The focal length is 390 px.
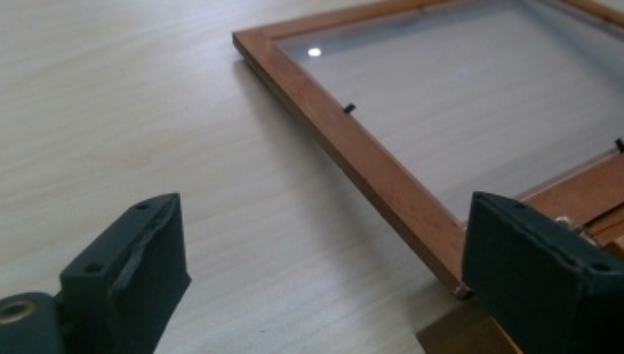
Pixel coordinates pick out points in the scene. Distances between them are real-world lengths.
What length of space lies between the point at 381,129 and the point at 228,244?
11.2 centimetres

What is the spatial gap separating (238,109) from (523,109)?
18.2 centimetres

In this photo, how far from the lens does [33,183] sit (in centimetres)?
17.5

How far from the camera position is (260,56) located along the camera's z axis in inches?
8.70

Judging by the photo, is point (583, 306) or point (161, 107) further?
point (161, 107)

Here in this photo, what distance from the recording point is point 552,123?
0.846 ft

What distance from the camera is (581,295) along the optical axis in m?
0.07

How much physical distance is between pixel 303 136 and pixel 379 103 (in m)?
0.06

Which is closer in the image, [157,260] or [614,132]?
[157,260]

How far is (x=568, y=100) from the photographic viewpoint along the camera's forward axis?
10.80 inches

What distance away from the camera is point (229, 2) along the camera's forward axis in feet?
0.92

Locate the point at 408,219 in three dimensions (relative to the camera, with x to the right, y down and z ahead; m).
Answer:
(0.035, 0.016, 0.145)

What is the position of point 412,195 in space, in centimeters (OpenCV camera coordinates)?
(3.8, 0.7, 15.3)

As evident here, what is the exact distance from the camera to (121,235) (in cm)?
7.1

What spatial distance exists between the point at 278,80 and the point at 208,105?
0.146 feet

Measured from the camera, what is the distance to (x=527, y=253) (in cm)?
7.8

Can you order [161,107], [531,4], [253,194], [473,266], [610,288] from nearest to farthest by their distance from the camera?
1. [610,288]
2. [473,266]
3. [253,194]
4. [161,107]
5. [531,4]

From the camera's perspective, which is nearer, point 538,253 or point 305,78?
point 538,253

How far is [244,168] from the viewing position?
19.9 cm

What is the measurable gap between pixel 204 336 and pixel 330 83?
164mm

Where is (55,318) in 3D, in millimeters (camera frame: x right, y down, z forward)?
(-38, 21, 55)

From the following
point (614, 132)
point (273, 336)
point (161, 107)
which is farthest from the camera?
point (614, 132)

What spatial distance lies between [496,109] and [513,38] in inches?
3.39
